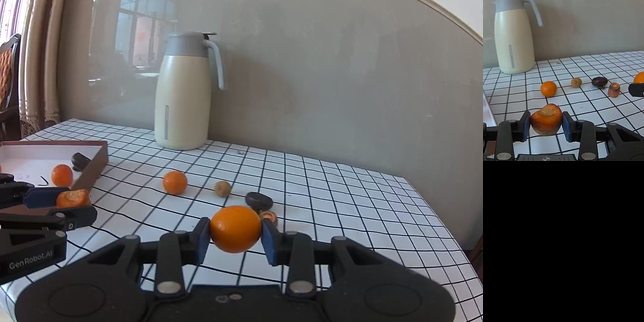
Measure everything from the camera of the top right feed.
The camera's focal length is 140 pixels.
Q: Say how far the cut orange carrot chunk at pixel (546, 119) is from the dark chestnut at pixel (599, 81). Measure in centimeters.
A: approx. 26.3 cm
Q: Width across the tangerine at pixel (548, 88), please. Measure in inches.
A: approx. 1.6 in
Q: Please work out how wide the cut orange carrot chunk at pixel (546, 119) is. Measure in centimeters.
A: approx. 3.4 cm
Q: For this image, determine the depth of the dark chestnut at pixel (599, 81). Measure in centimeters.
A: approx. 35.8 cm
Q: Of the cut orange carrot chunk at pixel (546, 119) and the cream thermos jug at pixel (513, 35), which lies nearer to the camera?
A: the cut orange carrot chunk
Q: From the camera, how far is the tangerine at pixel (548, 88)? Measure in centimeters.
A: approx. 34.1 cm
